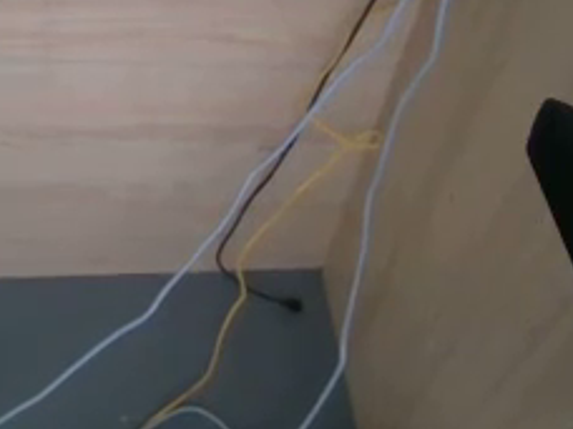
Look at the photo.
The estimated depth of point (488, 287) from the camera is 0.815 meters.
The camera is separated from point (149, 257) by 1.201 meters.
In camera coordinates, point (28, 149) has a depth of 0.978 meters.
Seen from the camera, point (571, 156) lies at a depth of 0.127 meters.
The segment joining point (149, 257) and point (74, 287) has a length of 0.119 meters.
